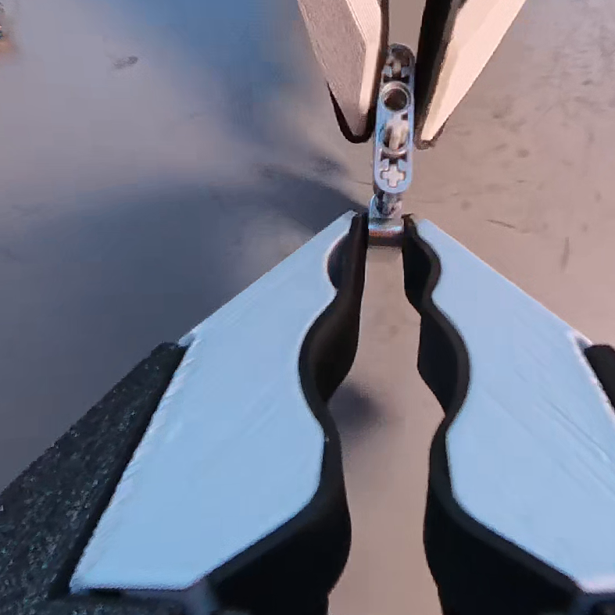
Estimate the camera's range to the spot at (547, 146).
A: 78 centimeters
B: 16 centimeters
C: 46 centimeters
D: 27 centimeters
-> B: 16 centimeters
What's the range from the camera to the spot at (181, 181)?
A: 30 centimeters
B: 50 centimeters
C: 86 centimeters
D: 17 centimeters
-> D: 17 centimeters
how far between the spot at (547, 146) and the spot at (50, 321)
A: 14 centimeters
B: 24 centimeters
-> A: 14 centimeters
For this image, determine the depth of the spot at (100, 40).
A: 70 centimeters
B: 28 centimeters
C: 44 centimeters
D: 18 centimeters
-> D: 18 centimeters
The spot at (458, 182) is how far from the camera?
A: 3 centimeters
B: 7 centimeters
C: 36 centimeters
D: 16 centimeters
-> D: 16 centimeters
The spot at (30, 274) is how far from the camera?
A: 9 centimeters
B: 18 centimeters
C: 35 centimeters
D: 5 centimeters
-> B: 18 centimeters
